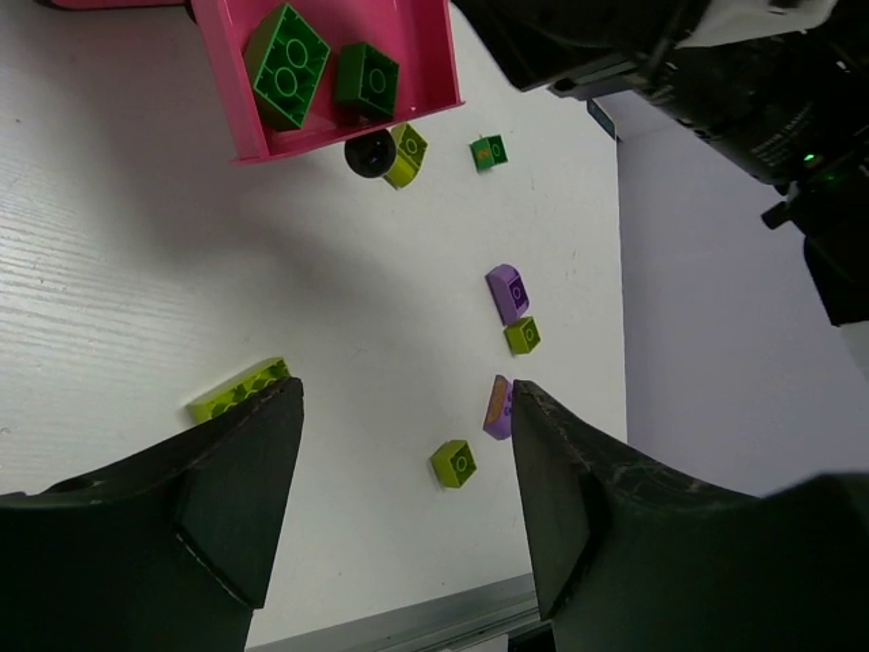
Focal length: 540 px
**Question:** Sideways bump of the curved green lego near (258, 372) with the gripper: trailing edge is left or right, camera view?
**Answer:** right

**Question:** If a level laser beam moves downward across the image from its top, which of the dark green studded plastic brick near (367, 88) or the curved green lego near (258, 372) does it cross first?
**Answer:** the dark green studded plastic brick

